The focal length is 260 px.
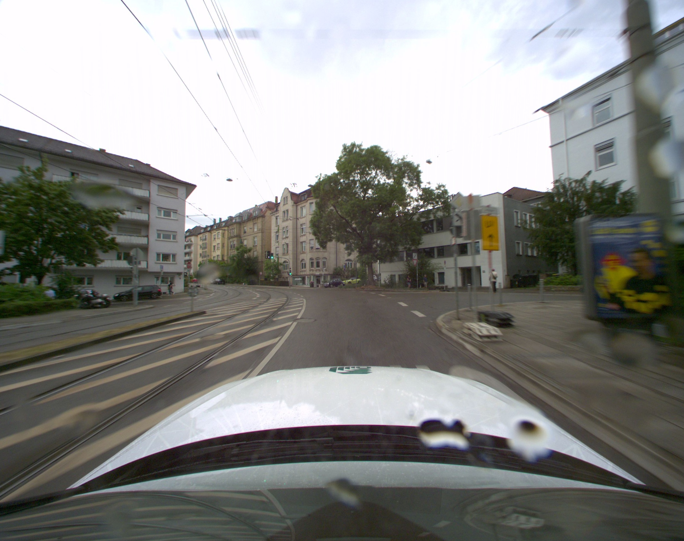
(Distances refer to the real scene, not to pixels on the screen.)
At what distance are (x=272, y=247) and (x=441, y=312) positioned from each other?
56818 mm

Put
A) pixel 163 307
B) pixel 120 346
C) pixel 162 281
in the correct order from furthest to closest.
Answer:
pixel 162 281
pixel 163 307
pixel 120 346

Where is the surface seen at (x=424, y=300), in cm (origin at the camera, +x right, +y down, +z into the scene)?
(405, 163, 1335)

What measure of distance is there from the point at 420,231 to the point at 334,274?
991 inches

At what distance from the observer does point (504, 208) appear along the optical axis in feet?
87.6

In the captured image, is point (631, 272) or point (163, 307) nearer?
point (631, 272)

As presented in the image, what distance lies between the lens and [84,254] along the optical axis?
19.1 meters

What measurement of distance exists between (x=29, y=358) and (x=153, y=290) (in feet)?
94.1

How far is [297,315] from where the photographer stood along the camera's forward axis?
9661mm

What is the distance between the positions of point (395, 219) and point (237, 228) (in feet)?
197

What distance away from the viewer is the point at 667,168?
15.1 ft

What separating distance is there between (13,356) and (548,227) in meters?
31.5

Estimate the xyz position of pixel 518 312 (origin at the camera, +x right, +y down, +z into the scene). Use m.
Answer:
(5.42, 1.36, 8.08)

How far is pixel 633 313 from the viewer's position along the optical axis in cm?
437

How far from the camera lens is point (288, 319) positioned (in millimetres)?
8813

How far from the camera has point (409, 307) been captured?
10972mm

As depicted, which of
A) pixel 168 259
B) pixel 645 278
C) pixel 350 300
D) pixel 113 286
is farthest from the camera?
pixel 168 259

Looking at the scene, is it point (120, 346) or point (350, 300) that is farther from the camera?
point (350, 300)

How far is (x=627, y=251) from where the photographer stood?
4.47m

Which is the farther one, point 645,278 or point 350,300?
point 350,300

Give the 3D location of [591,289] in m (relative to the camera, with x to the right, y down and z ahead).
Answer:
(4.24, 0.36, 4.43)

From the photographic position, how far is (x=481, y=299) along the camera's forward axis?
12.9 meters

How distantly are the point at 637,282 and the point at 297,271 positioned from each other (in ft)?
171
